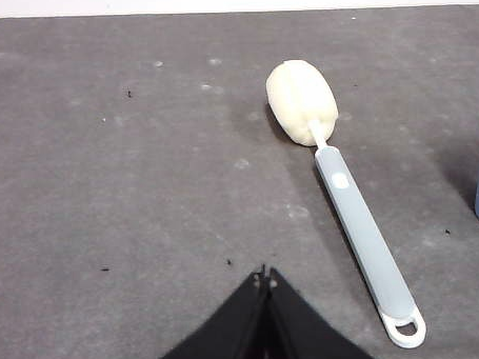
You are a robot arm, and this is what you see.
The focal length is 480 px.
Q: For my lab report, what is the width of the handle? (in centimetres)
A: 2 centimeters
